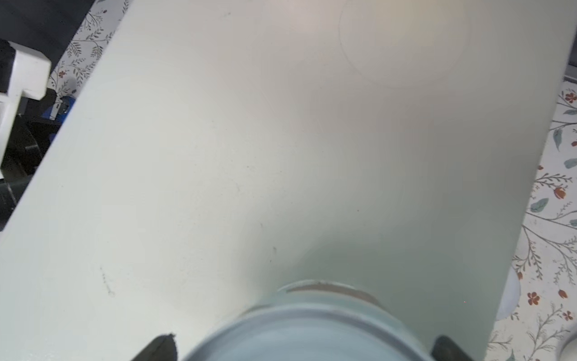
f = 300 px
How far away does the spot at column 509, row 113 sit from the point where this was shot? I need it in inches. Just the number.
4.9
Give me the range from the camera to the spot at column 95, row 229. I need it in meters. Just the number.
0.143
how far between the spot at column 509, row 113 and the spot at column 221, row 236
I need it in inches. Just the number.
5.3
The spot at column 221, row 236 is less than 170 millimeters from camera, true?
Yes
